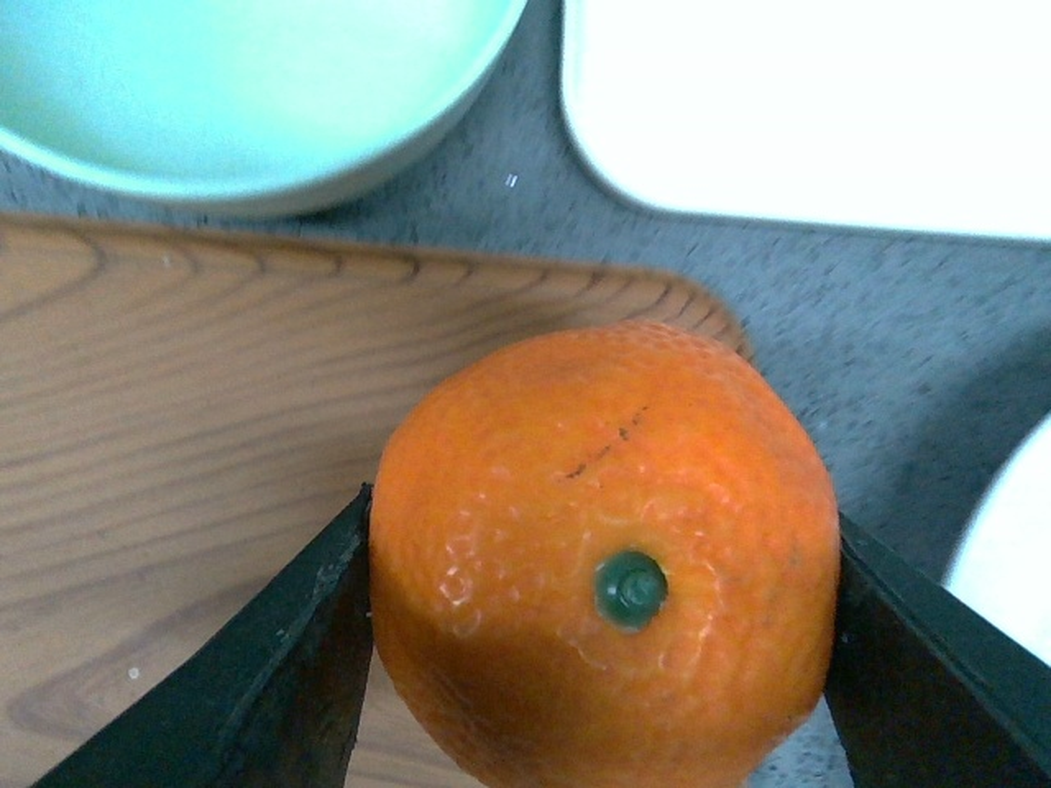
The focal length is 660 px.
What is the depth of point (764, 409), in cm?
8.5
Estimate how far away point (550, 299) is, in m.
0.171
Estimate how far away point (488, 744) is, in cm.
7.8
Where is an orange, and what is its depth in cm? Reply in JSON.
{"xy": [603, 537], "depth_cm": 7.3}
